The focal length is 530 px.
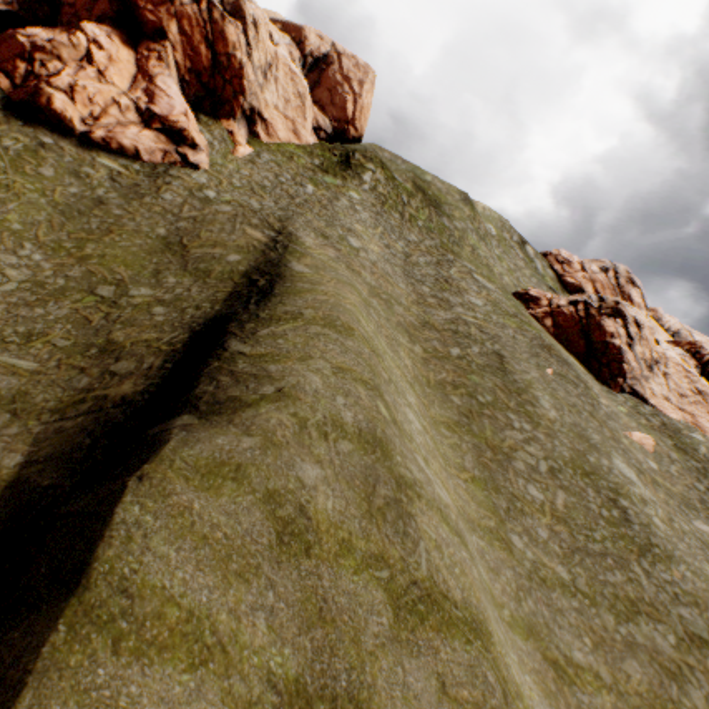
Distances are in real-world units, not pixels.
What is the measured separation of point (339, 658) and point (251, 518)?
332 centimetres

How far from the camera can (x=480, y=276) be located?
4493 centimetres

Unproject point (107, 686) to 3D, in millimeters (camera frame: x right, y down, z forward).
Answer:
(-3900, 5239, 8355)

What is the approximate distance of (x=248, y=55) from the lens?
144 ft

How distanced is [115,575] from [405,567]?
677 cm

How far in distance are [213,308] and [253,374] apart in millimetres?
7630

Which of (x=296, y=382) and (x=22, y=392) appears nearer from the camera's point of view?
(x=296, y=382)

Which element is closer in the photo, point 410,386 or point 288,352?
point 288,352

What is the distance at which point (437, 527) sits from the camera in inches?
586

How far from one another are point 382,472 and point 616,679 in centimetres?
1047

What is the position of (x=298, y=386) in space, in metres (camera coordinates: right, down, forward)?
(-1.71, 0.96, 16.15)

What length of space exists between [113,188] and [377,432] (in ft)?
83.0

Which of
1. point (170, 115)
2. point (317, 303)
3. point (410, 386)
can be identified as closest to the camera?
point (317, 303)

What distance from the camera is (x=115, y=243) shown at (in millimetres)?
27430

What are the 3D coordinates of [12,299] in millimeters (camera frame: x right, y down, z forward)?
(-14325, -2297, 22060)

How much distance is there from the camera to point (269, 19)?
1999 inches

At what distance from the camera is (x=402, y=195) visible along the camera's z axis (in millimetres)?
49465

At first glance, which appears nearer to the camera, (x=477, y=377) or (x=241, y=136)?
(x=477, y=377)

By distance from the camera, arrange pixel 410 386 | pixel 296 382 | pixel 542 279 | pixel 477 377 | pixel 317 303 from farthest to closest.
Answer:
pixel 542 279
pixel 477 377
pixel 410 386
pixel 317 303
pixel 296 382

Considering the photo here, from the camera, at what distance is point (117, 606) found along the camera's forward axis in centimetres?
920

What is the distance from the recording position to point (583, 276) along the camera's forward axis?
63085 mm

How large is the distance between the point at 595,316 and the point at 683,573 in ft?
77.8

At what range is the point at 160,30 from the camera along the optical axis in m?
39.9
